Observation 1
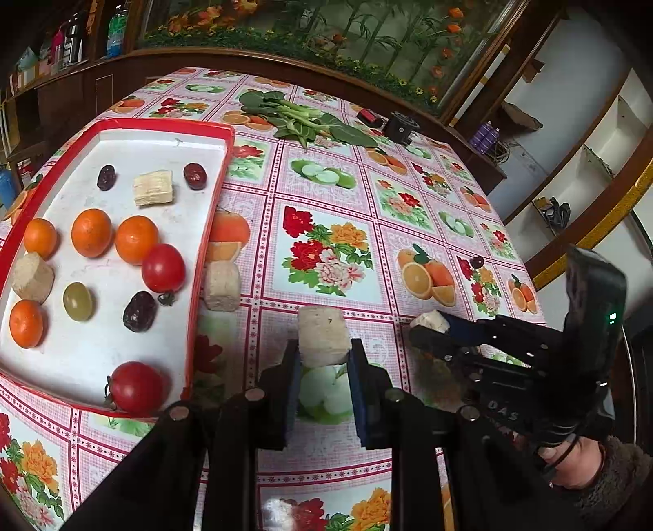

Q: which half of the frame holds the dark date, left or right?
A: Left.
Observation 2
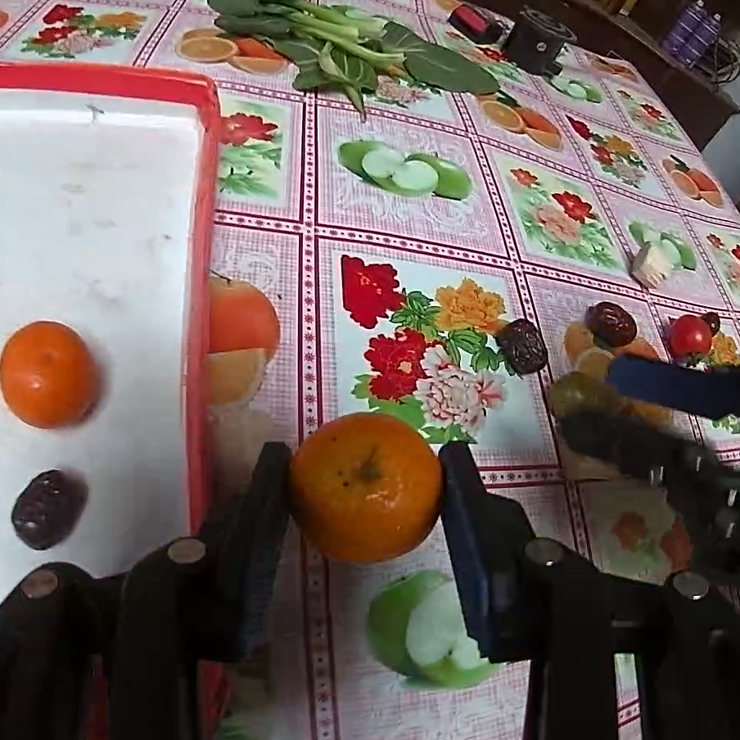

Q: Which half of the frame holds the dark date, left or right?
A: Left.
